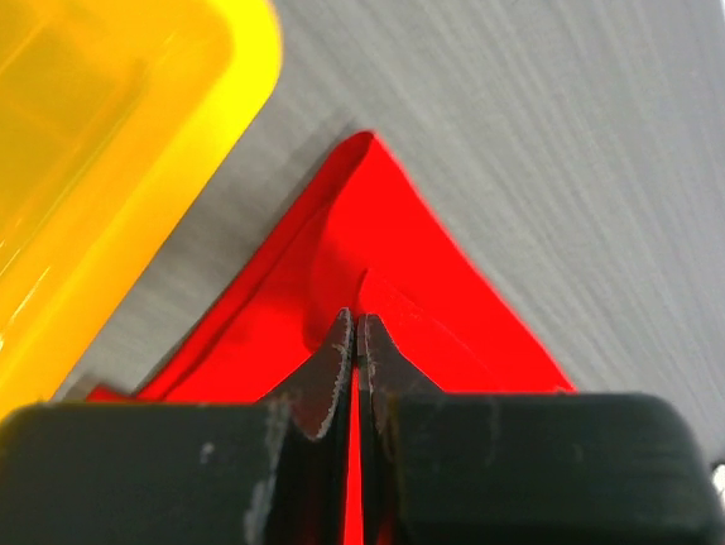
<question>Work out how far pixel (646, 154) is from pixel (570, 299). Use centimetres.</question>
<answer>12.9 cm or so.</answer>
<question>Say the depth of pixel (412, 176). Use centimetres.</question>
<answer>It's roughly 23.1 cm from the lens.</answer>
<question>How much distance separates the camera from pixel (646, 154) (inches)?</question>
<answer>I'd say 14.1 in.</answer>
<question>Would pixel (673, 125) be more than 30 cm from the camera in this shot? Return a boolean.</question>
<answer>true</answer>
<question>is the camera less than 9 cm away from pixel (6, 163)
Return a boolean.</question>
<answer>false</answer>
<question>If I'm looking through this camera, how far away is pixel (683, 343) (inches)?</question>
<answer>About 18.1 in.</answer>
